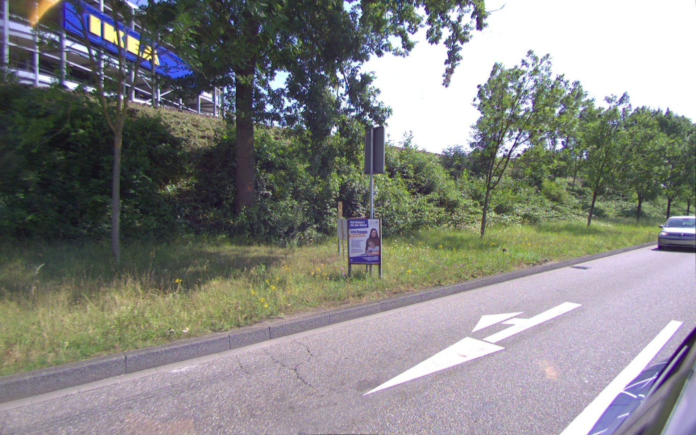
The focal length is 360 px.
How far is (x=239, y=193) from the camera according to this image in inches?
487

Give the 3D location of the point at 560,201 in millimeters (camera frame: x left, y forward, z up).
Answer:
(-17362, 28747, 963)

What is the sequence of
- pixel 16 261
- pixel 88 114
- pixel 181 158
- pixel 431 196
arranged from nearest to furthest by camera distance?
pixel 16 261 < pixel 88 114 < pixel 181 158 < pixel 431 196

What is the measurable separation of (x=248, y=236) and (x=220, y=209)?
2358 mm

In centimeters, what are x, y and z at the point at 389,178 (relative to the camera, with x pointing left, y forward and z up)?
(-243, 1911, 179)

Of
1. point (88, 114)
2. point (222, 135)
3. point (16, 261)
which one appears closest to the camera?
point (16, 261)

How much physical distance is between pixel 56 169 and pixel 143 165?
2.24 m

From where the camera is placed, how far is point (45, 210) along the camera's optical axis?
812 centimetres

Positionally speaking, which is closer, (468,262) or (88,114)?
(468,262)

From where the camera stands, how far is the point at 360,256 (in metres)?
7.21

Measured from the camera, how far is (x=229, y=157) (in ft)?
51.8

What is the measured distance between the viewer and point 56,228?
8161 mm

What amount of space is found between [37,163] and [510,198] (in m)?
22.2

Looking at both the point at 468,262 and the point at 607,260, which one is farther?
the point at 607,260

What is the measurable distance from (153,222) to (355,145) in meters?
6.34

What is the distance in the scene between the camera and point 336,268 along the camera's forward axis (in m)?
7.82

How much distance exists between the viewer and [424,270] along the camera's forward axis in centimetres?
794

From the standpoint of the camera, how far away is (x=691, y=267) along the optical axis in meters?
10.2

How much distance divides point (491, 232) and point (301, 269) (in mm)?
12758

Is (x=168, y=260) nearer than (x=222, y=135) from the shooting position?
Yes

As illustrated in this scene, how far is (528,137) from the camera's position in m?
15.0

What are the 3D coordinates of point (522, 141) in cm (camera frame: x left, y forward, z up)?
(-764, 1538, 294)

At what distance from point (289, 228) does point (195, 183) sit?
4.56 meters
